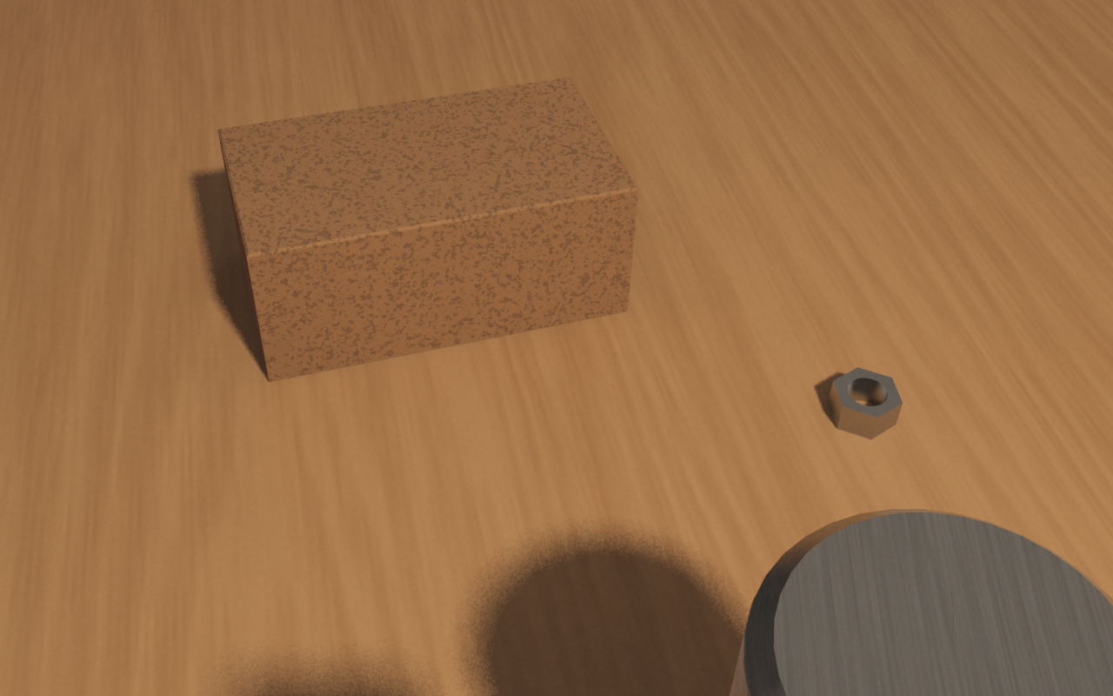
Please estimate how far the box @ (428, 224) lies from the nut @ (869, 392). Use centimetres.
15.0 cm
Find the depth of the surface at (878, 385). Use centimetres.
39.9 cm
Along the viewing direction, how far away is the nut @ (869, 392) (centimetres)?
40.3 cm
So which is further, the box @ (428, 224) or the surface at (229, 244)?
The surface at (229, 244)
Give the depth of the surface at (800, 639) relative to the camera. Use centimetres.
19.7 cm
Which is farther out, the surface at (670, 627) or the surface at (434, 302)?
The surface at (434, 302)
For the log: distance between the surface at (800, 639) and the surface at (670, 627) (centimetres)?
14.8 cm
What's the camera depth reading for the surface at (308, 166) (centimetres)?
40.0 cm
